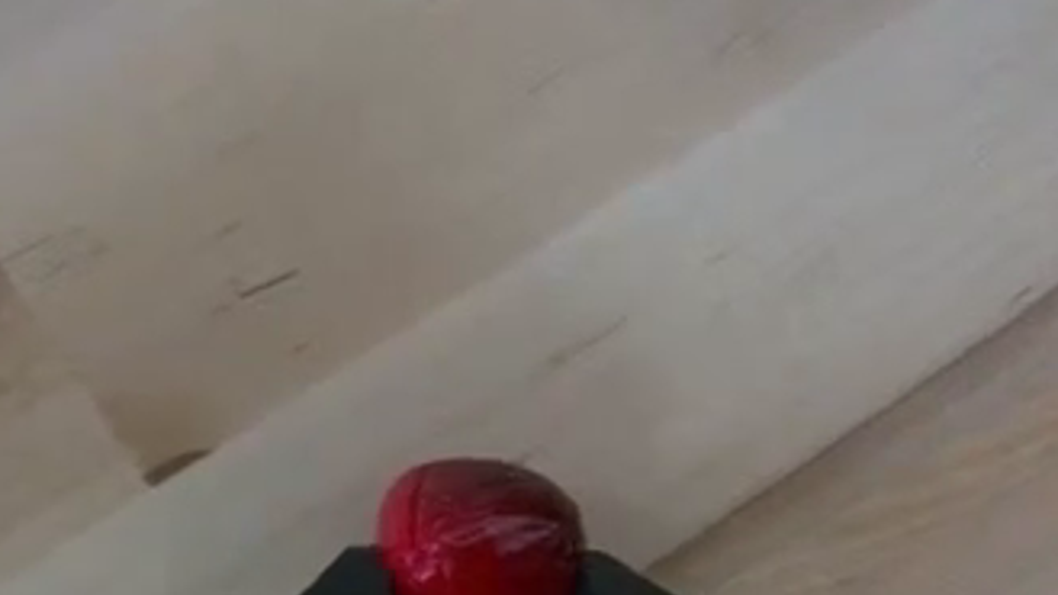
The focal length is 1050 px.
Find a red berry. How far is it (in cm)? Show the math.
Position in the image: (480, 535)
Opposite edges: (393, 574), (574, 574)
Apparent size = 574 − 393 = 181 px
Physical size ≈ 1.7 cm
Distance from the camera = focal length × physical size / apparent size = 1050 × 1.7 / 181 = 9.9 cm
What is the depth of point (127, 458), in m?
0.11
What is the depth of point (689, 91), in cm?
10.6
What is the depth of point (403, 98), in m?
0.10
